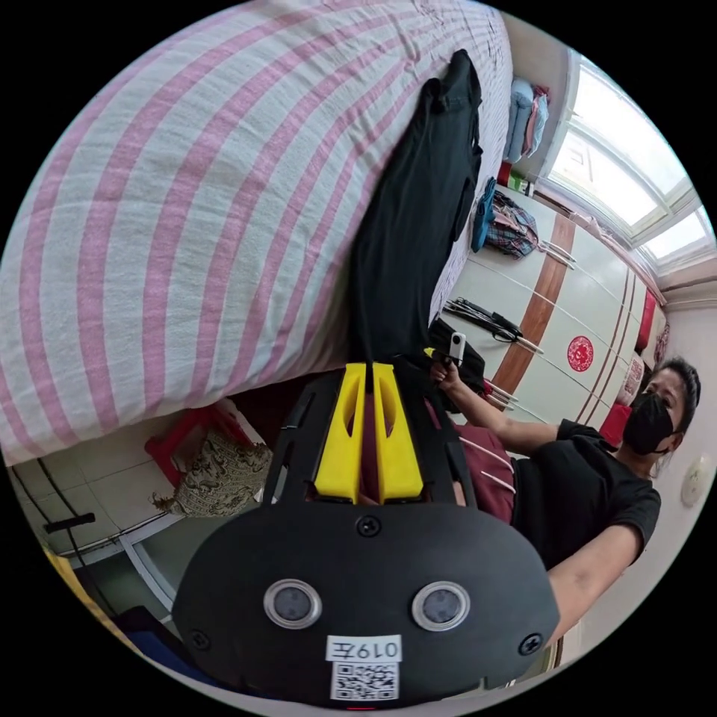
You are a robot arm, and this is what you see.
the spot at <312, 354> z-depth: 10.4 inches
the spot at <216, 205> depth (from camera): 3.2 inches
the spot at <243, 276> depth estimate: 5.0 inches
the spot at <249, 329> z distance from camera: 6.3 inches
